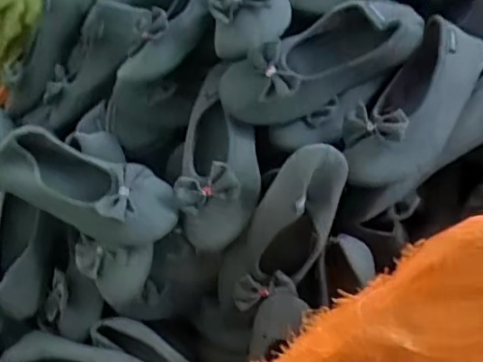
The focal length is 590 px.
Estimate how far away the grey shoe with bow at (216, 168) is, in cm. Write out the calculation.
Edges: (229, 63), (189, 242)
Real span ≈ 22.0 cm
Span in pixels = √((229 - 189)² + (242 - 63)²) = 183 px
Distance from the camera = focal length × real span / span in pixels = 590 × 22.0 / 183 = 70.9 cm
